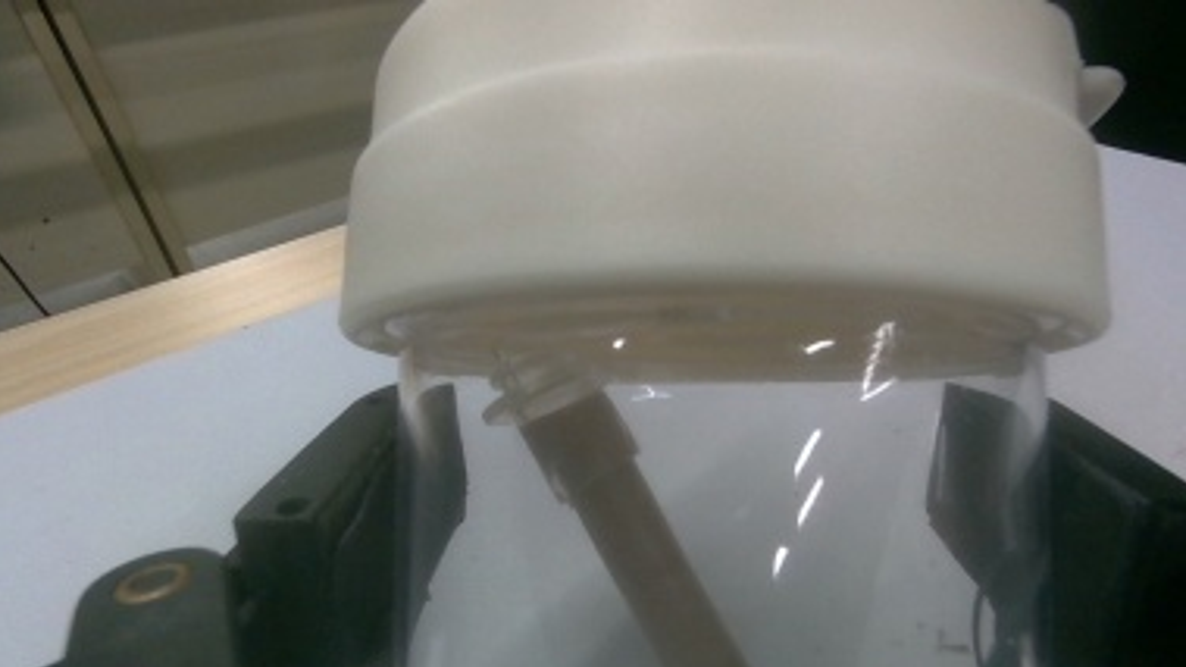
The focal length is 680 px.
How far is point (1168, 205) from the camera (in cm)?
30.2
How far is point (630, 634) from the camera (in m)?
0.062
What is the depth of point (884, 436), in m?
0.061
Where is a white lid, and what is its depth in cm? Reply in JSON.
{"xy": [718, 173], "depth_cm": 5.5}
